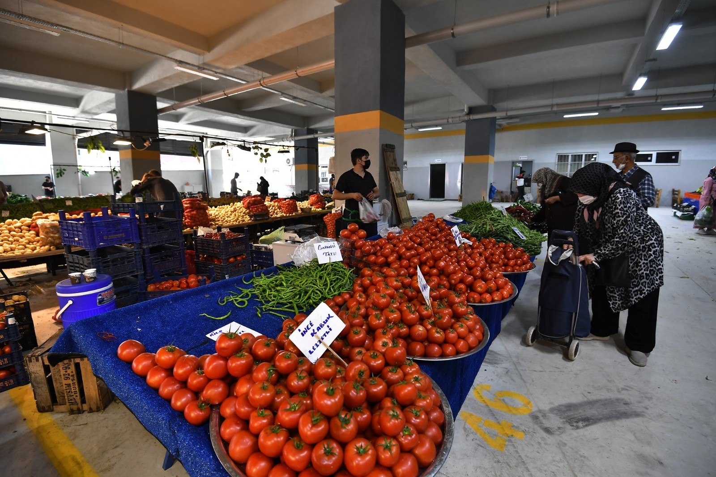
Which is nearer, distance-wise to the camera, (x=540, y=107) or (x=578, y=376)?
(x=578, y=376)

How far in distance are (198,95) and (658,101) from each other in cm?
1732

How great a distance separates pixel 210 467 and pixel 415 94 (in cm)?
1623

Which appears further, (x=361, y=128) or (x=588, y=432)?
(x=361, y=128)

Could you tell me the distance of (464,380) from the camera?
7.66 feet

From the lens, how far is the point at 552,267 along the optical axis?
3.15 m

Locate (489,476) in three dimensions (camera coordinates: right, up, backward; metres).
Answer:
(0.77, -1.39, -2.00)

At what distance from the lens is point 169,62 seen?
1017 centimetres

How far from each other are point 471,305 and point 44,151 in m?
24.3

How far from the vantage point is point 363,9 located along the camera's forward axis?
5992mm

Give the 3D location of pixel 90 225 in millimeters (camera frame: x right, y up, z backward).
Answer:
(-2947, 145, -3777)

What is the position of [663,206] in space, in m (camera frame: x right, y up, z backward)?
(16.39, 1.71, -18.39)

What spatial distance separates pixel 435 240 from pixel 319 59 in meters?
9.47

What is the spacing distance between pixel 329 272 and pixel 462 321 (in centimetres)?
101

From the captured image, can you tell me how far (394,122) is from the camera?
6.72 metres

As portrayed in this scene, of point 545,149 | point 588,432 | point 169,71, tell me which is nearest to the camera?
point 588,432

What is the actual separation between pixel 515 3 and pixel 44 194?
21.8 meters

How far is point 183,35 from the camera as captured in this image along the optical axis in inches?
324

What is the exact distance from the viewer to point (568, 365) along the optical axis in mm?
3229

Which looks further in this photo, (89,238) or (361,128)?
(361,128)

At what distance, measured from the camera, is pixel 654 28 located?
24.3 feet

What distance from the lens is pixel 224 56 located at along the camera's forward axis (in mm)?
8555

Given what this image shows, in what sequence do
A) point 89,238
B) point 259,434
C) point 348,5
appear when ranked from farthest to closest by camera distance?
point 348,5 > point 89,238 > point 259,434
